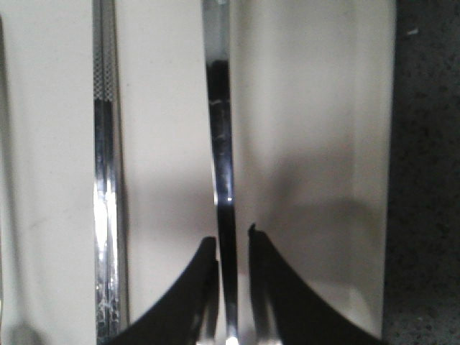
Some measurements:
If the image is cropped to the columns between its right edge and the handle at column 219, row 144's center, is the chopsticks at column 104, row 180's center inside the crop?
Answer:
no
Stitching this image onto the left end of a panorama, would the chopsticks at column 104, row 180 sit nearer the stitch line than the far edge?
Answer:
no
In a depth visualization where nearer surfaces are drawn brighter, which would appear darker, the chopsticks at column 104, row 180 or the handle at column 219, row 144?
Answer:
the chopsticks
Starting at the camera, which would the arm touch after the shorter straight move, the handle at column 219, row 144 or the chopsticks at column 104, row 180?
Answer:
the handle
